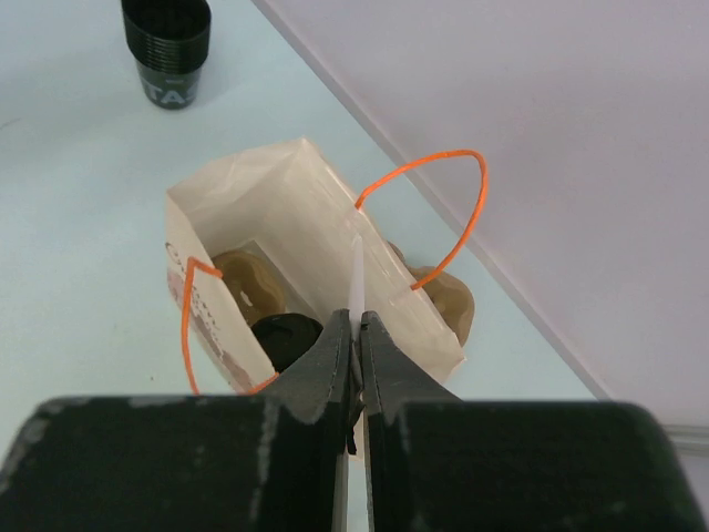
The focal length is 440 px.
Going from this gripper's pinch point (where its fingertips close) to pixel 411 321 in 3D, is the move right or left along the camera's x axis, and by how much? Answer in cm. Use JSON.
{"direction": "right", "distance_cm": 4.4}

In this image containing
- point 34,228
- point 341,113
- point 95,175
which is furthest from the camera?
point 341,113

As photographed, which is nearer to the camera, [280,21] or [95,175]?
[95,175]

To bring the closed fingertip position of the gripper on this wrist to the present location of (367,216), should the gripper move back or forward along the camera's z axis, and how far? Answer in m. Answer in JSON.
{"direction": "forward", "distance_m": 0.183}

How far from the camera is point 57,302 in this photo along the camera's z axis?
46.1 centimetres

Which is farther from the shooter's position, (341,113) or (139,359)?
(341,113)

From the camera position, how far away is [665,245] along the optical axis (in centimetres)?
50.0

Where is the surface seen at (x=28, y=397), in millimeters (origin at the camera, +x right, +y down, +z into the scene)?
(-332, 129, 429)

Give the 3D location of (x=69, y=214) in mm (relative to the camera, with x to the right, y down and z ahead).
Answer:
(-331, -62, 489)

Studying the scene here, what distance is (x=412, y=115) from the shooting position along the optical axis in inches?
25.10

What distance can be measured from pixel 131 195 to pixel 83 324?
0.160 meters

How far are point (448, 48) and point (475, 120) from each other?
3.79 inches

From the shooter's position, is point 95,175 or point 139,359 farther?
point 95,175

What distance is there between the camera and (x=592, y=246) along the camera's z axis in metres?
0.568

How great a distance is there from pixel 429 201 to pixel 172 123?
38.7 cm

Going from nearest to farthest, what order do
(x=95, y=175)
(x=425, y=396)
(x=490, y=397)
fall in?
1. (x=425, y=396)
2. (x=95, y=175)
3. (x=490, y=397)

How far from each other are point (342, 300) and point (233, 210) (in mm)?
142

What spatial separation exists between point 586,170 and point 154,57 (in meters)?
0.507

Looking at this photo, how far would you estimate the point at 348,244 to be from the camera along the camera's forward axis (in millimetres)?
369

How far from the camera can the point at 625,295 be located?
58.0 cm

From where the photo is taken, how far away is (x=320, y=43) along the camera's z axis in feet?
2.201

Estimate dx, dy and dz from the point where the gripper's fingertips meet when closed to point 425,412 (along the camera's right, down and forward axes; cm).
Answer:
(0.6, -0.6, -11.6)

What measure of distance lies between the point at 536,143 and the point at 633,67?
0.132 meters

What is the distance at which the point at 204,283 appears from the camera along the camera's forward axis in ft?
0.978

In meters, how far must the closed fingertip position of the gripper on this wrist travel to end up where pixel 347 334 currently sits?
0.032

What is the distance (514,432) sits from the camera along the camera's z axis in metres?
0.033

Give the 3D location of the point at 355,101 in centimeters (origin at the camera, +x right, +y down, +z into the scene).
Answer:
(-0.7, -26.7, 69.0)
